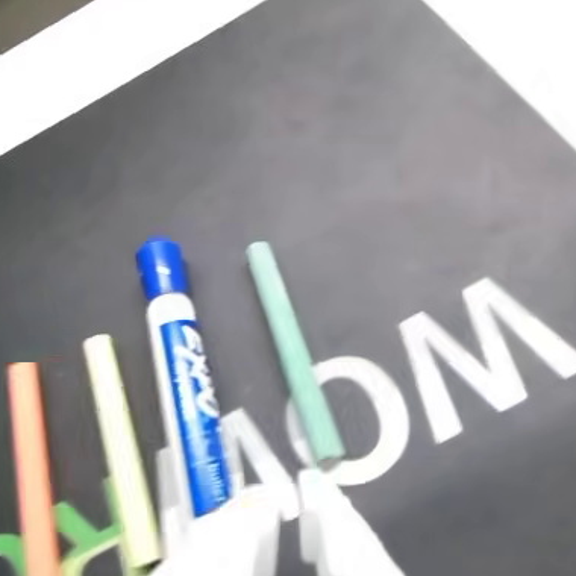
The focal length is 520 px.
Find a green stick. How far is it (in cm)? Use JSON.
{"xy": [291, 350], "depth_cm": 17.8}
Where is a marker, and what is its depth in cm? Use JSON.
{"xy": [184, 385], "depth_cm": 17.4}
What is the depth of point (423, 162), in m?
0.20
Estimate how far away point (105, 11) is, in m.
0.30
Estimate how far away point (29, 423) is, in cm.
19.4
